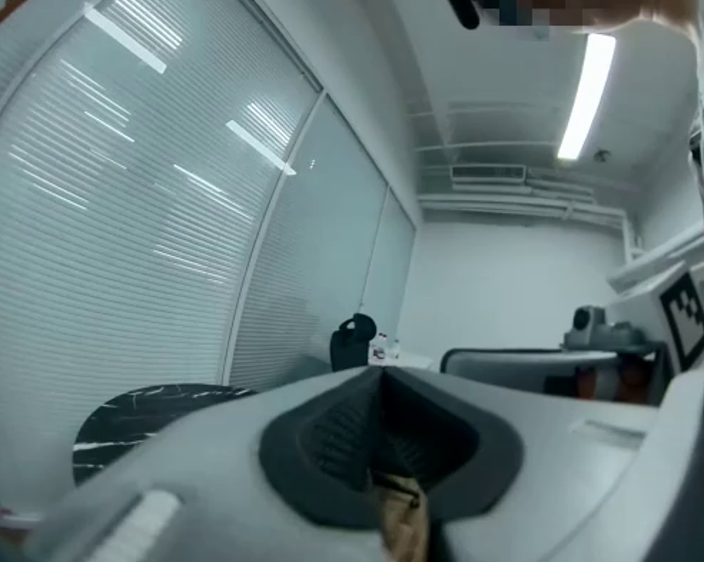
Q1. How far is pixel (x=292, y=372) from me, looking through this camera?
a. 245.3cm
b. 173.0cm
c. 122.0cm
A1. c

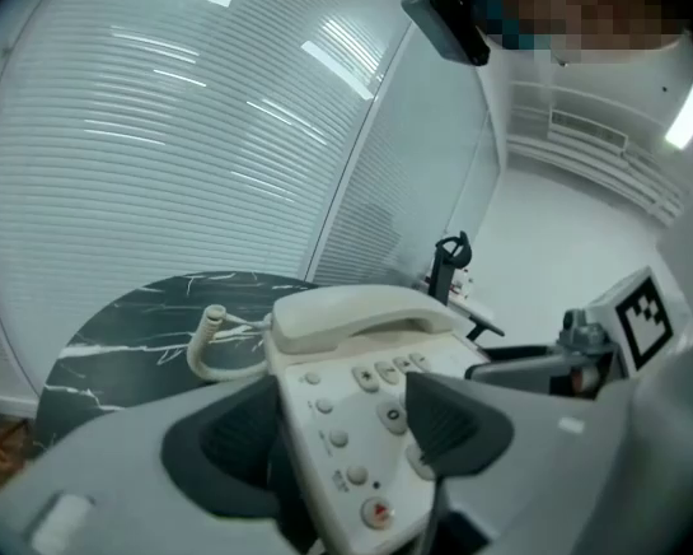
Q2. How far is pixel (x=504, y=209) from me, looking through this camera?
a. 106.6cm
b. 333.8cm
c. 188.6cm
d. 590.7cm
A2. c

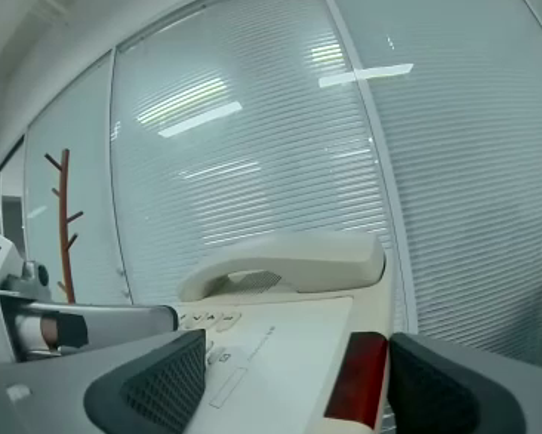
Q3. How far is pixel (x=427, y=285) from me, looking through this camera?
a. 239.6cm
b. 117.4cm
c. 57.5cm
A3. c

